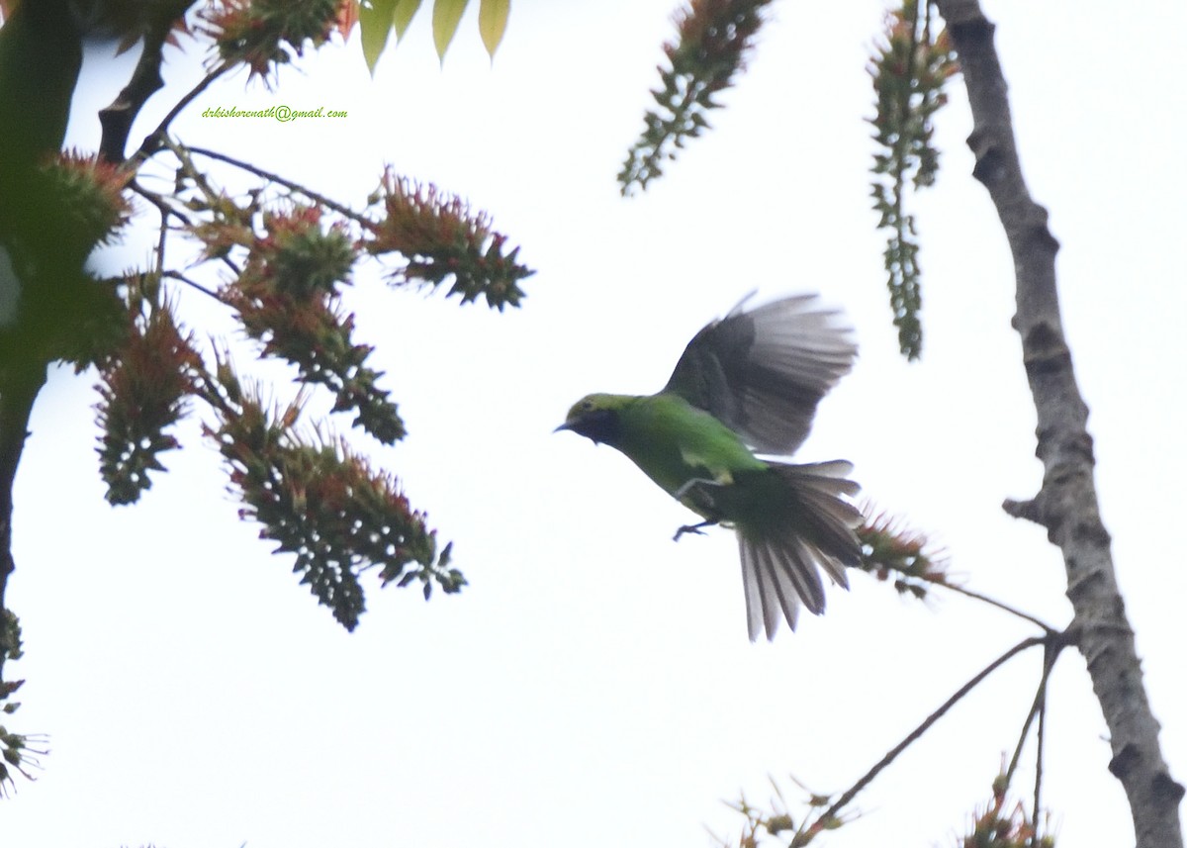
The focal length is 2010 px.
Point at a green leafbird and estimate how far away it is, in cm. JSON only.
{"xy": [728, 434], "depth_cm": 110.4}
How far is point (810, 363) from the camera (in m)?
1.095
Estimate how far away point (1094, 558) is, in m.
0.623
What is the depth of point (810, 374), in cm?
109.7
